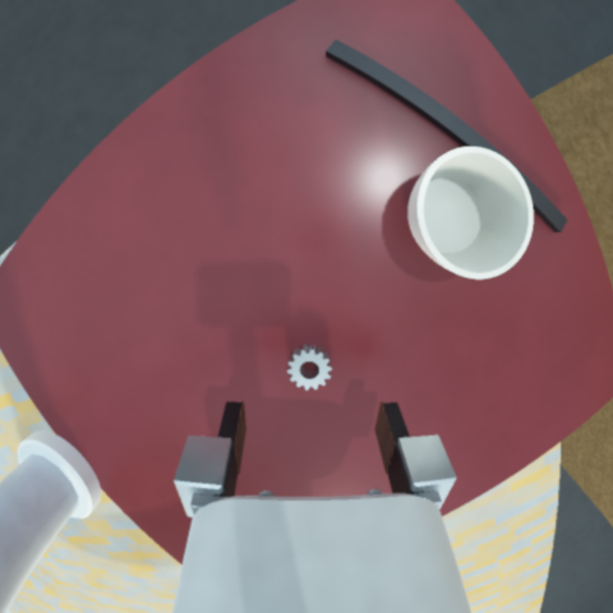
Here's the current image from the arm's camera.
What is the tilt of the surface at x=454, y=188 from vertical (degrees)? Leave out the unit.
89
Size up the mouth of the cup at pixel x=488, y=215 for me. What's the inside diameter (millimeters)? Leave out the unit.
55
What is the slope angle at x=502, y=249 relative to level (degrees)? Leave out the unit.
84
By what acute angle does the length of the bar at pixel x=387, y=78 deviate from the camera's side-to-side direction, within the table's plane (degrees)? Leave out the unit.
34
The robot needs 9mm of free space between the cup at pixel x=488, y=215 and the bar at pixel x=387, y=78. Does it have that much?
Yes
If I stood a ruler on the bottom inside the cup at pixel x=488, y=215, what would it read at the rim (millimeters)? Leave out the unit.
42
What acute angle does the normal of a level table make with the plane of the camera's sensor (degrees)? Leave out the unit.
77
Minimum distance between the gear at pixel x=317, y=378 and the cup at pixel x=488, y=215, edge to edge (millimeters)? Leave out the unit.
77
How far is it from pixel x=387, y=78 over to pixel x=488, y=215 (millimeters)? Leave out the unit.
94
